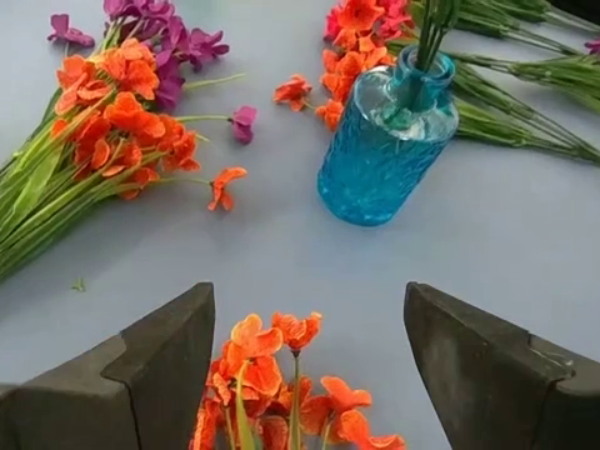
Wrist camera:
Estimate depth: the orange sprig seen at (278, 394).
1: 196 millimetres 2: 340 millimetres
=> 1: 196 millimetres
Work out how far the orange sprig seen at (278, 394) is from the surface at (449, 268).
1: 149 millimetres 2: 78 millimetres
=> 1: 149 millimetres
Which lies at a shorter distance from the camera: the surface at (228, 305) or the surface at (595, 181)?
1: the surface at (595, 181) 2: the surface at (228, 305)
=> 2: the surface at (228, 305)
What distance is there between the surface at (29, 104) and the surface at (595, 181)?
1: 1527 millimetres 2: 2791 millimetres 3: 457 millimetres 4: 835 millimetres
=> 3: 457 millimetres
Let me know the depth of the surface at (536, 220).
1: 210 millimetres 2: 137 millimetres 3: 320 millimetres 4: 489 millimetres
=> 3: 320 millimetres
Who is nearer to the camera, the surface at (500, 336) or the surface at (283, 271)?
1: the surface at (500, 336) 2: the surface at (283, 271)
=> 1: the surface at (500, 336)
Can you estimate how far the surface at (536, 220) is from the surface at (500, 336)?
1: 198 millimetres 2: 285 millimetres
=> 2: 285 millimetres
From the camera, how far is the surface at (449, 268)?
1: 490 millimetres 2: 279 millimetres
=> 2: 279 millimetres
